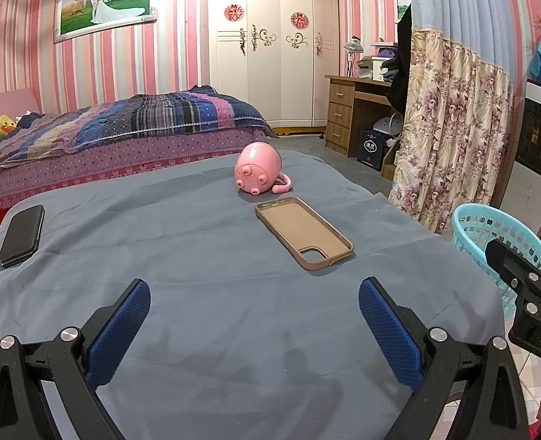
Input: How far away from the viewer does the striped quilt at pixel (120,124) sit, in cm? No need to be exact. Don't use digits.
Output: one hundred seven centimetres
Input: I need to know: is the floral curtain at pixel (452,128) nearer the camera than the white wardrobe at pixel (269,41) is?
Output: yes
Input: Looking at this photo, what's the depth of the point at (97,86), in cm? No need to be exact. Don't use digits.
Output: two hundred twenty-four centimetres
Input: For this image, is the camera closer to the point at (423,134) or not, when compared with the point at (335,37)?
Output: yes
